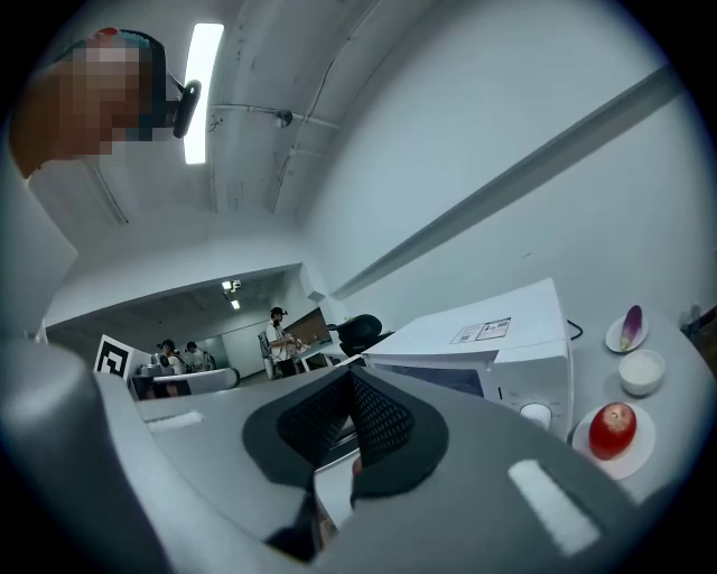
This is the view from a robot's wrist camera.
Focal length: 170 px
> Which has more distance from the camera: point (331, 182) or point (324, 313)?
Point (324, 313).
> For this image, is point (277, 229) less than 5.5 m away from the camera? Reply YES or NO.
YES.
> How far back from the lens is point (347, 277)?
Approx. 2.10 m.
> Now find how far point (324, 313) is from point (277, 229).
Approx. 1.63 m.
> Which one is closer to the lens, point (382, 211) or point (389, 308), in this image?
Point (382, 211).
